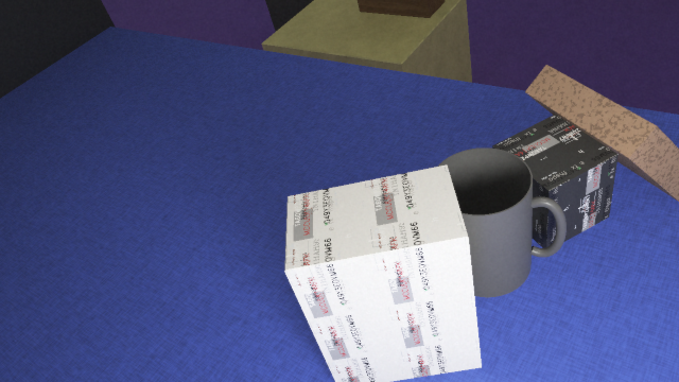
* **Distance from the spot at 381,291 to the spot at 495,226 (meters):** 0.143
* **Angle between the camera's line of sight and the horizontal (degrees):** 41
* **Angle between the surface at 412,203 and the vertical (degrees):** 90
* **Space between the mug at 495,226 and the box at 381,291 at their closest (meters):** 0.005
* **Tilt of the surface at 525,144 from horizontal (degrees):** 0
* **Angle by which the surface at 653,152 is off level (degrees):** 90
